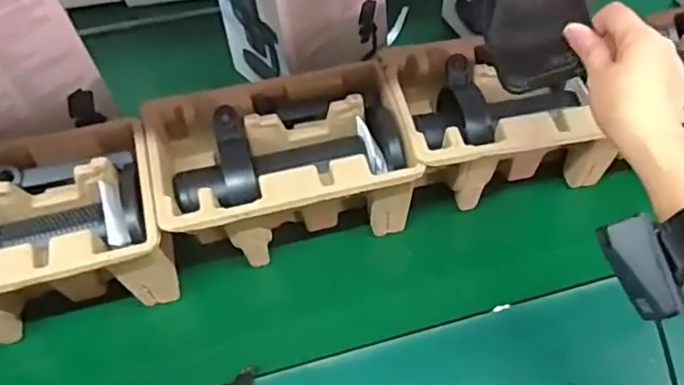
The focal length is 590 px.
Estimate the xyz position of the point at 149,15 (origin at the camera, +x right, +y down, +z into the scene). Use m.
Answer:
(-0.239, -0.220, 0.821)

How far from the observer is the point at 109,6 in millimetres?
804

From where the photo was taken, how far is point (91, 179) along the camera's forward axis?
536mm

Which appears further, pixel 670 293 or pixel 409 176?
pixel 409 176

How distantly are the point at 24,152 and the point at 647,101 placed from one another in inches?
19.87

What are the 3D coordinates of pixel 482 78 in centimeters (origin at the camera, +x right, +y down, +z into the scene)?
(14.0, -10.8, 58.2)

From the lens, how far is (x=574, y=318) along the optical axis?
1.649 ft

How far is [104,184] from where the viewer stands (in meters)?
0.526

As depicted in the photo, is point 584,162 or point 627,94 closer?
point 627,94

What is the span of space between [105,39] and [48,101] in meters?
0.439

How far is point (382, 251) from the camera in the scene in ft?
1.978

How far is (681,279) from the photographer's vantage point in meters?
0.364

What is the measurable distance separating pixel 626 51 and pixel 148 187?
0.384m

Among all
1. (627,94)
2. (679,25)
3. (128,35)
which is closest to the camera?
(627,94)

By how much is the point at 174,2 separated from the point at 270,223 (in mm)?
372

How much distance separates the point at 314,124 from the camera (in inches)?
23.22

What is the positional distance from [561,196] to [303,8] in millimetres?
326

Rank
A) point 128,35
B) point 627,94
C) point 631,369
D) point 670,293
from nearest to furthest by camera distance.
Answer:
point 670,293
point 627,94
point 631,369
point 128,35

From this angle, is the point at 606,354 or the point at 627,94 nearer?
the point at 627,94

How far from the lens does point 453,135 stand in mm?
529

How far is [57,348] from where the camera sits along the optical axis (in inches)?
22.28

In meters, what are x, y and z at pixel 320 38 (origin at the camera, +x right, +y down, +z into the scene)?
(-0.017, -0.158, 0.652)
